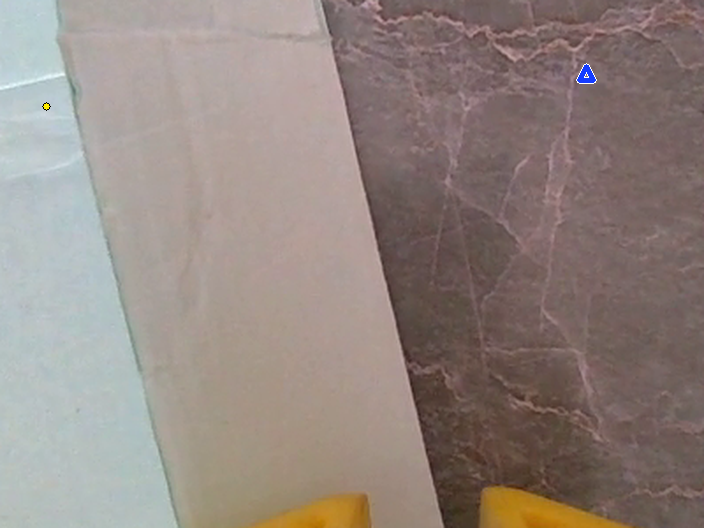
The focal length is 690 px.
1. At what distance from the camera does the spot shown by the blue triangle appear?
Approx. 10.2 cm
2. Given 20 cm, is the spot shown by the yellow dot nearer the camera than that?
Yes
